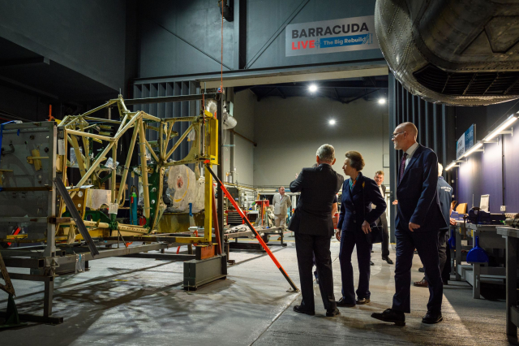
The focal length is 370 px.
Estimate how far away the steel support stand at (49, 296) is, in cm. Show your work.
Edge pixels: (48, 276), (47, 317)
Actual span ≈ 36.4 cm
Apparent span = √((48 − 47)² + (317 − 276)²) = 41 px
Distance = focal length × actual span / apparent span = 370 × 36.4 / 41 = 328.5 cm
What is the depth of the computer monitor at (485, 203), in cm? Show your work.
Edge pixels: (485, 194), (485, 211)
Actual span ≈ 28.9 cm
Apparent span = 211 − 194 = 17 px
Distance = focal length × actual span / apparent span = 370 × 28.9 / 17 = 629.0 cm
